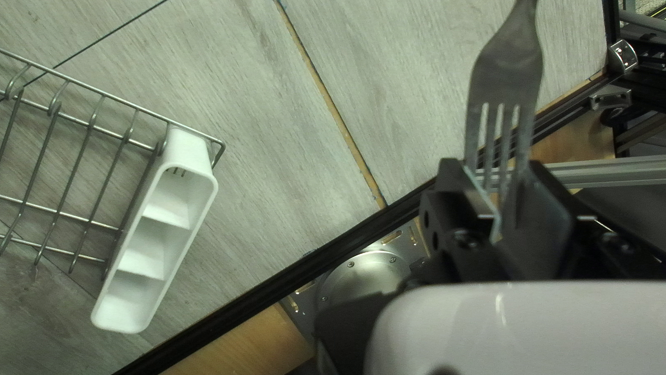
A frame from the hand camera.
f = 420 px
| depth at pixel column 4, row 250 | 0.38 metres |
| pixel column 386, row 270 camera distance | 0.49 metres |
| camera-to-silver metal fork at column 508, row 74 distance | 0.17 metres |
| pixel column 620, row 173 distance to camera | 0.43 metres |
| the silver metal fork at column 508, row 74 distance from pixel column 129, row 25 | 0.30 metres |
